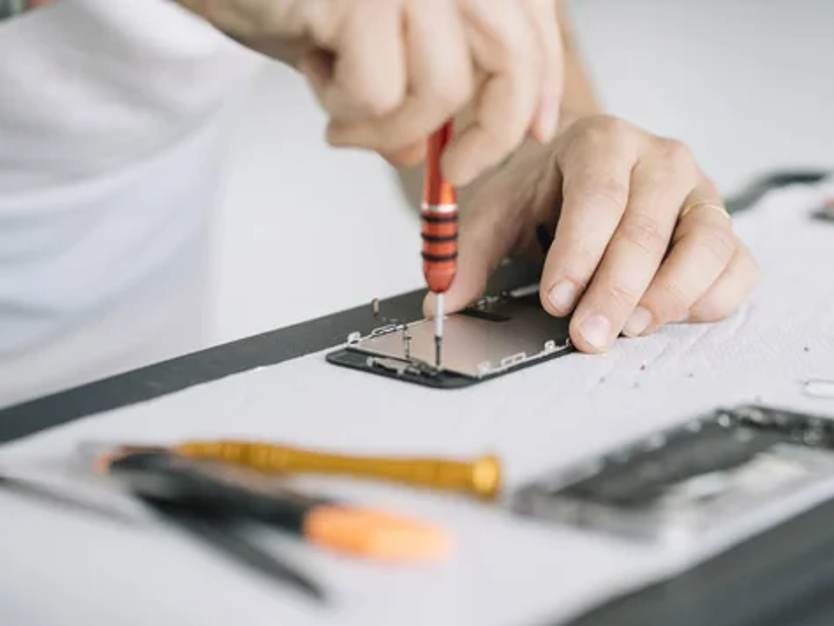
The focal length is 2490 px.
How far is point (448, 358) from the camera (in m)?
0.84
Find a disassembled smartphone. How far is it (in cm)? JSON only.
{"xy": [702, 473], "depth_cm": 71.5}
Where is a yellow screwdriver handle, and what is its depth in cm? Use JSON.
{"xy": [357, 466], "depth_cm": 72.5}
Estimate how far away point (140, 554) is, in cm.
68.2
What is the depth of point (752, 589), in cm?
66.1
